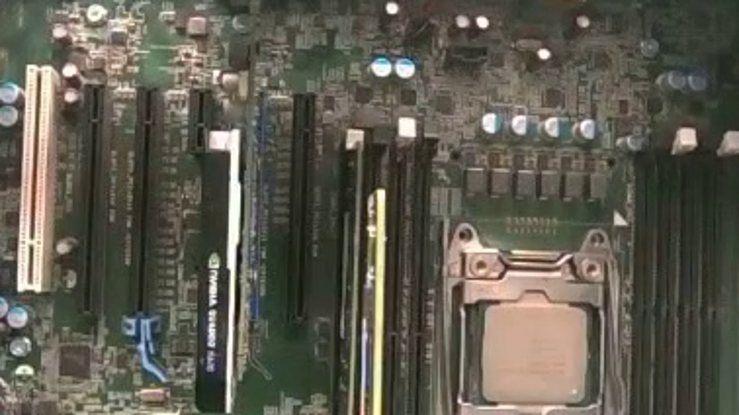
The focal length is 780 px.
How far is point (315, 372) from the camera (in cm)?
31.2
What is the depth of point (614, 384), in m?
0.32
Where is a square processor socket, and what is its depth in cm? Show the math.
Pixel: (532, 359)
Edge pixels: (534, 294), (534, 404)
Span in pixels = 404 - 294 = 110 px
Real span ≈ 4.4 cm
Depth = focal length · real span / span in pixels = 780 · 4.4 / 110 = 31.2 cm
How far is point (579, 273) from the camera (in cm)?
31.6
